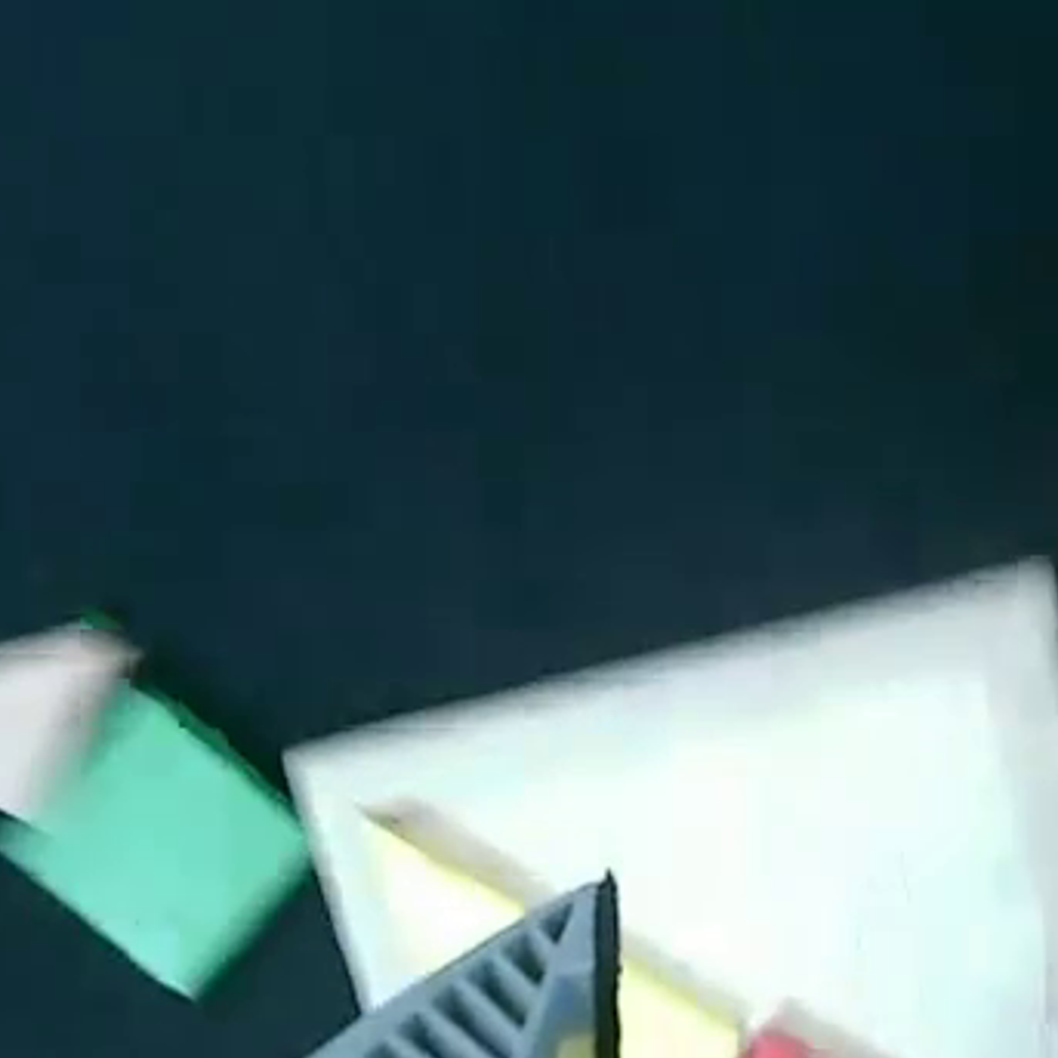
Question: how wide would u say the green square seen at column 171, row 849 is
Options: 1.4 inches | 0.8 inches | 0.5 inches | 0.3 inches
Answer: 1.4 inches

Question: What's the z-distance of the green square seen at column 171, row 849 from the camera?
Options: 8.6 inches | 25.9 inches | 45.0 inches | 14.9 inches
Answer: 8.6 inches

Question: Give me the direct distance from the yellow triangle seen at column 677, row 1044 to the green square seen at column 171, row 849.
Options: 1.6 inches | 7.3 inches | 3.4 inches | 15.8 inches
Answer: 3.4 inches

